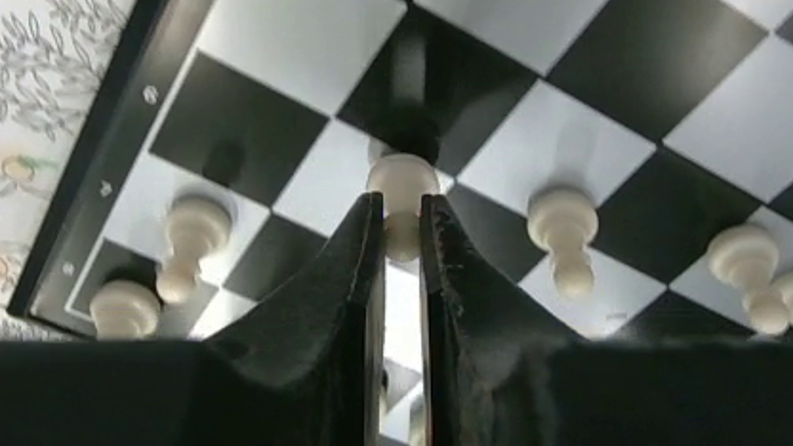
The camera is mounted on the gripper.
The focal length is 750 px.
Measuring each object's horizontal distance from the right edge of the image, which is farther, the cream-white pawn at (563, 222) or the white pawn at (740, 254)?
the cream-white pawn

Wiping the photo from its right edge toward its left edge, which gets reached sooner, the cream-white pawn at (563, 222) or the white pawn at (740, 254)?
the white pawn

